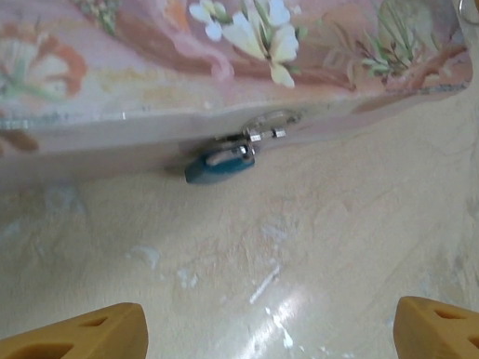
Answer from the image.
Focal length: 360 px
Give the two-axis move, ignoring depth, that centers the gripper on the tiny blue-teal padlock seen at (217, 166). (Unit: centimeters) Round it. left by 2 centimeters / up by 1 centimeter
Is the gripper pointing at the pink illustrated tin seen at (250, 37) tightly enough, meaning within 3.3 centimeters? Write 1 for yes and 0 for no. 0
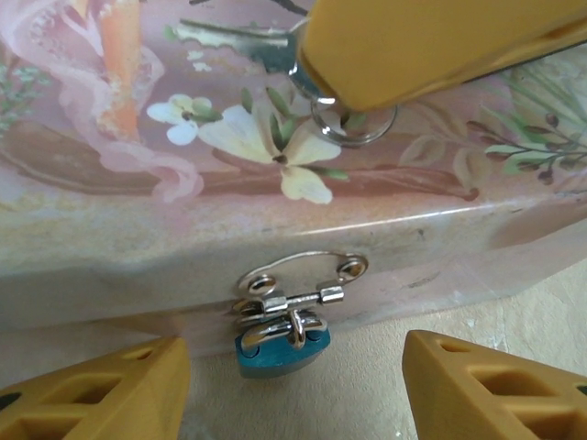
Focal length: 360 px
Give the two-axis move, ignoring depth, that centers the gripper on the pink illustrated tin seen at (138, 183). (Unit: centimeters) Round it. left by 2 centimeters / up by 5 centimeters
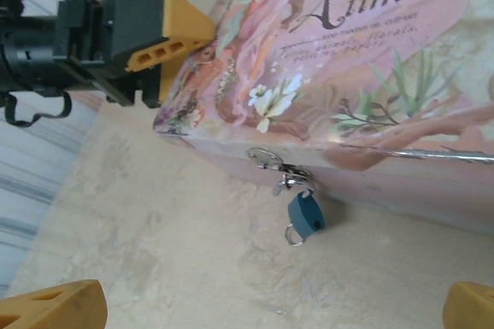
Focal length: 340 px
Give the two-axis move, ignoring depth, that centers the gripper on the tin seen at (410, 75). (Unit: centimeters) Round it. right by 5 centimeters / up by 5 centimeters
